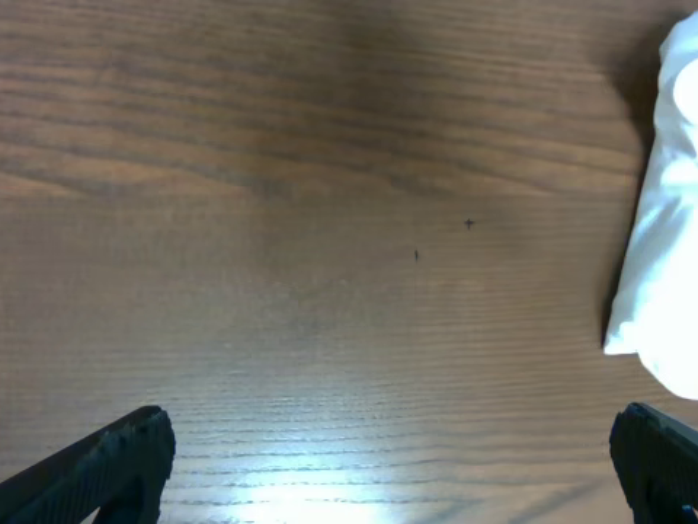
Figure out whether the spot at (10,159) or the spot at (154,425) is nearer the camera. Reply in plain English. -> Between the spot at (154,425) and the spot at (10,159), the one closer to the camera is the spot at (154,425).
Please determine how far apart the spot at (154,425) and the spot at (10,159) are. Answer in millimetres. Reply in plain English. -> The estimated distance from the spot at (10,159) to the spot at (154,425) is 231 millimetres.
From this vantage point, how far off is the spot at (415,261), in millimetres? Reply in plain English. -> Seen from the camera, the spot at (415,261) lies at a depth of 277 millimetres.
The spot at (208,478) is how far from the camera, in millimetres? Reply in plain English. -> The spot at (208,478) has a depth from the camera of 255 millimetres.
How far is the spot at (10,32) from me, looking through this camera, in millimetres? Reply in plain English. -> The distance between the lens and the spot at (10,32) is 264 millimetres.
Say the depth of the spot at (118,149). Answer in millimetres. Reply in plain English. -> Seen from the camera, the spot at (118,149) lies at a depth of 264 millimetres.
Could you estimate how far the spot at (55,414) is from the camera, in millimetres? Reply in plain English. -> The distance between the lens and the spot at (55,414) is 251 millimetres.
